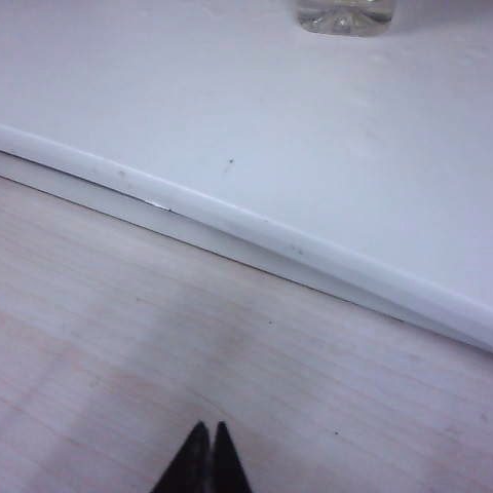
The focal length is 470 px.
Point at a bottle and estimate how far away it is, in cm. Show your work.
Position in the image: (350, 17)
Edges: (298, 17), (391, 17)
Span in pixels = 391 - 298 = 93 px
Actual span ≈ 5.4 cm
Distance = focal length × actual span / span in pixels = 470 × 5.4 / 93 = 27.3 cm
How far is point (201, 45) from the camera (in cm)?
26.7
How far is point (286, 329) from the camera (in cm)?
19.6
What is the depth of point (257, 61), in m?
0.254
